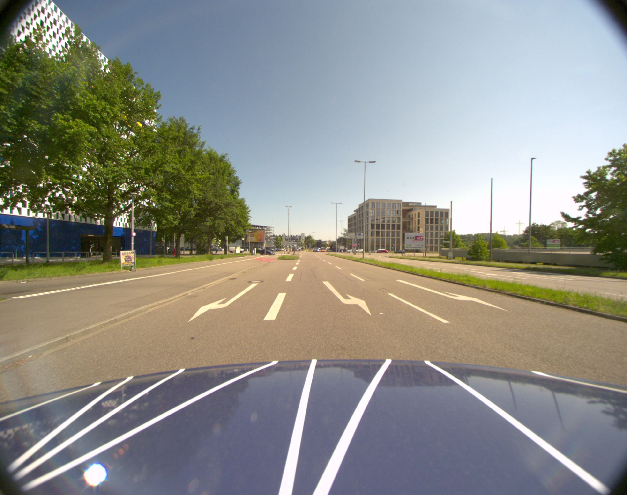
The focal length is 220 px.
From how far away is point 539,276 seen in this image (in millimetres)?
14962

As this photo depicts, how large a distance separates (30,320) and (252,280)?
7.85 m

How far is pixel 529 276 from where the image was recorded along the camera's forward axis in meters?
14.7

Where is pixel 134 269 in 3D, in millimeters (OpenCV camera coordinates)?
(-10588, 1120, 12942)

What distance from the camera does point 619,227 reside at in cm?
1715

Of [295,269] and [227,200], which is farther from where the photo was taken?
[227,200]

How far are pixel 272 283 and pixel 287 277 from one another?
2334mm

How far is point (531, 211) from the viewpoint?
3001 cm

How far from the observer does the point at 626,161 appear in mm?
18059

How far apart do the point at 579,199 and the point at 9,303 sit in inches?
1384

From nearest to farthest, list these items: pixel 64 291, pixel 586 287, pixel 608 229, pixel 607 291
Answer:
1. pixel 64 291
2. pixel 607 291
3. pixel 586 287
4. pixel 608 229

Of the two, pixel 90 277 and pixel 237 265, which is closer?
pixel 90 277

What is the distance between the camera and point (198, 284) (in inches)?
401

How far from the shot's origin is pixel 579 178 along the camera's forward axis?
18.7 meters

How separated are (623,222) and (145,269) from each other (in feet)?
117

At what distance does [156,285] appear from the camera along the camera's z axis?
31.4 feet

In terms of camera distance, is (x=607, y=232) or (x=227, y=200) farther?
(x=227, y=200)

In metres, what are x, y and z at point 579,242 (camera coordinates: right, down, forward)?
(24.09, -0.65, 20.01)

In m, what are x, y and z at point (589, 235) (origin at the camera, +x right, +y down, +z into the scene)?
(23.84, -1.29, 19.11)

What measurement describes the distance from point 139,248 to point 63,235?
1334 centimetres

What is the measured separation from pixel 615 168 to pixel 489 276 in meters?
17.9

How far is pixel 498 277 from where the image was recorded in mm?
13763

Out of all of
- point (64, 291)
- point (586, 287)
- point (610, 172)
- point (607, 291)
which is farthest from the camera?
point (610, 172)
